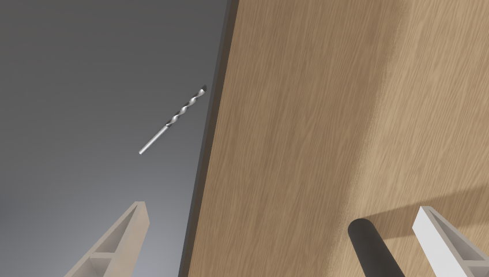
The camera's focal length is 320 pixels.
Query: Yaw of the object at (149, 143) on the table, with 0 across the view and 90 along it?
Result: 43°
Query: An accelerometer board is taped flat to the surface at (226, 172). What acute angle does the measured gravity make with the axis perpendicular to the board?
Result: 0°
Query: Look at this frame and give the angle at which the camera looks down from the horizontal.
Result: 78°
